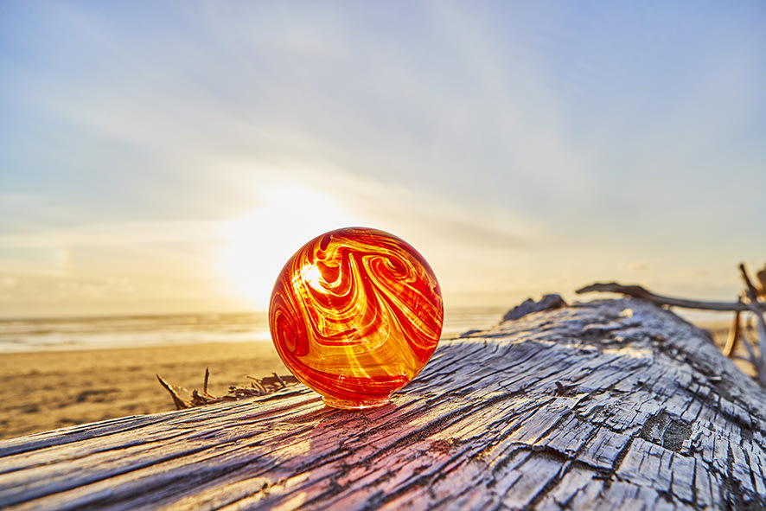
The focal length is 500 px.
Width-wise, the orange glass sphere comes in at 100 mm.
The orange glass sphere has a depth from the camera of 284 mm.
